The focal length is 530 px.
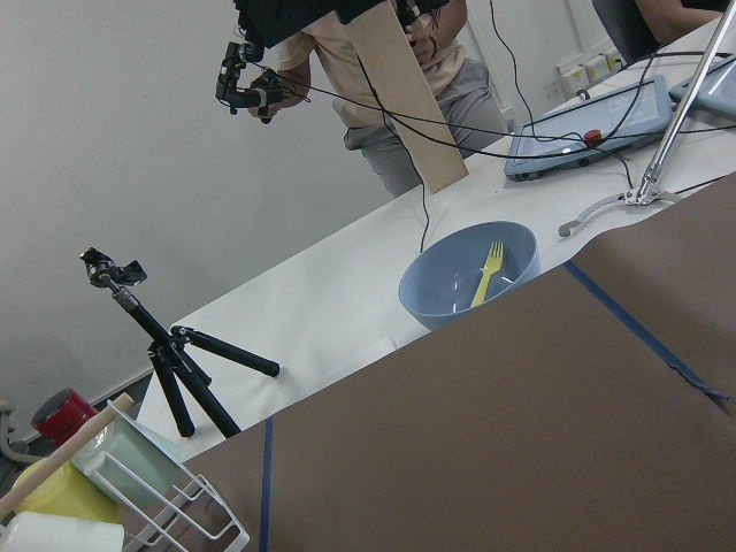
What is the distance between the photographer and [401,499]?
46.6cm

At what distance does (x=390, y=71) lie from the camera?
1066 mm

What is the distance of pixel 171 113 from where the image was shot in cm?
224.8

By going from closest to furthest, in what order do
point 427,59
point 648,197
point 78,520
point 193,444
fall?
point 78,520, point 648,197, point 193,444, point 427,59

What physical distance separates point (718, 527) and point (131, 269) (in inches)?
30.43

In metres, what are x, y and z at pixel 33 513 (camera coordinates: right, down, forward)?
(-0.275, 0.192, 0.436)

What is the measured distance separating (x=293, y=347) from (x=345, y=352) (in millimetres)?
132

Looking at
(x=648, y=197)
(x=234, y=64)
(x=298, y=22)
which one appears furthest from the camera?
(x=234, y=64)

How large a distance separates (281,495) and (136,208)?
215.1cm

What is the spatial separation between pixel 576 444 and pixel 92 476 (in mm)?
416

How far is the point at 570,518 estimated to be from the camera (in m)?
0.383

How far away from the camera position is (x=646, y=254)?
551 millimetres

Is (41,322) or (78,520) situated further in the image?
(41,322)

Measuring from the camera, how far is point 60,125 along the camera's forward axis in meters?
2.195

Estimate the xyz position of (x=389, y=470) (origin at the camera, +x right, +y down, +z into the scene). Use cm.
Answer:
(1.9, 17.9, 49.8)

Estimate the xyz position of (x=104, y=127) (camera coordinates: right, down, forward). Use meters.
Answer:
(-1.102, -0.634, 2.226)

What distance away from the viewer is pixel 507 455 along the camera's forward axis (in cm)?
44.8

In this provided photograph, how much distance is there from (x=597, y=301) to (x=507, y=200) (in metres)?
0.496

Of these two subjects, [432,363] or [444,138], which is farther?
[444,138]

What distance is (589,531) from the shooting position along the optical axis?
14.52 inches

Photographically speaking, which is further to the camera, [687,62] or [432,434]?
[687,62]

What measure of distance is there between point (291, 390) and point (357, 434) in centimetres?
32.7

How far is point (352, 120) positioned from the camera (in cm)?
152.4
